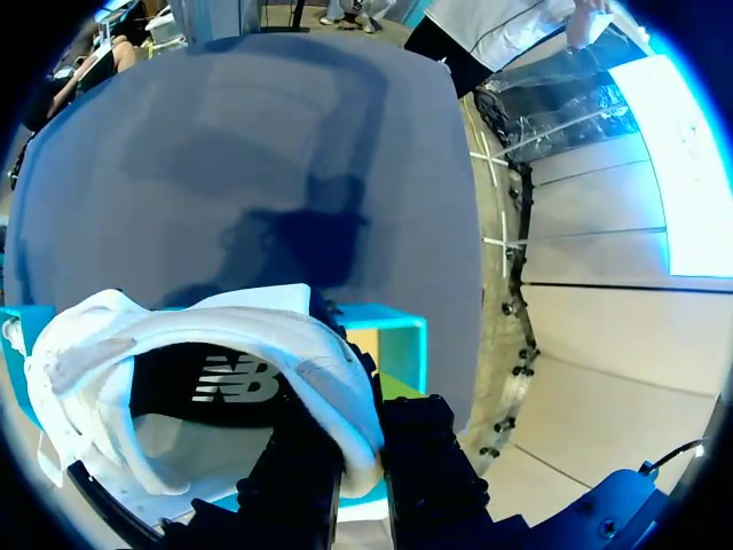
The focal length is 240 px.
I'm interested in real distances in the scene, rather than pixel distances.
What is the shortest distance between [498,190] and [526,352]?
1.279 m

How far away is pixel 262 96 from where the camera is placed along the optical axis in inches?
12.92

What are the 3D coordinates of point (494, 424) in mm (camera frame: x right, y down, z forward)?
(1106, 1225, 1577)

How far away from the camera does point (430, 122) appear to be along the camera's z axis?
1.420ft

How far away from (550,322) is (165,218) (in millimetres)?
1918

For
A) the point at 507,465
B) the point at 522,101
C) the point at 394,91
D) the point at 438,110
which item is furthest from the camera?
the point at 507,465

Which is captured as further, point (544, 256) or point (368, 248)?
point (544, 256)

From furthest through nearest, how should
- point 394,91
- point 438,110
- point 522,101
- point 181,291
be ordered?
1. point 522,101
2. point 438,110
3. point 394,91
4. point 181,291

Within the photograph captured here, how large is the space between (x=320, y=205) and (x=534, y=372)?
207.7 cm

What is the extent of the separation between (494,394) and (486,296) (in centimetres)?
81.5

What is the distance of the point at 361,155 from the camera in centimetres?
38.8

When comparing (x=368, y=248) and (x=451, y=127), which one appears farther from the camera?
(x=451, y=127)

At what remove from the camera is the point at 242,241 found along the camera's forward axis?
1.097 feet

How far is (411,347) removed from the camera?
11.38 inches

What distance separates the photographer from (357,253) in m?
0.389

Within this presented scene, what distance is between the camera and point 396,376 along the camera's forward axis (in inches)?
13.09

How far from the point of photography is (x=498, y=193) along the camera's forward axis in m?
1.489

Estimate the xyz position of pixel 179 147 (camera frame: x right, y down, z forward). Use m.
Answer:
(-0.330, -0.238, 0.287)

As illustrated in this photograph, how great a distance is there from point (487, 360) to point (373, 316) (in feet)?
5.145

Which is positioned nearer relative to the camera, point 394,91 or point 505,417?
point 394,91

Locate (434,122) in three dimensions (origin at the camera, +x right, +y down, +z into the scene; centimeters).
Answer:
(15.6, -35.0, 43.6)

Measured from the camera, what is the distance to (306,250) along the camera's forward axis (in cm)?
36.5

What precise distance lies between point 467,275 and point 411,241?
145mm
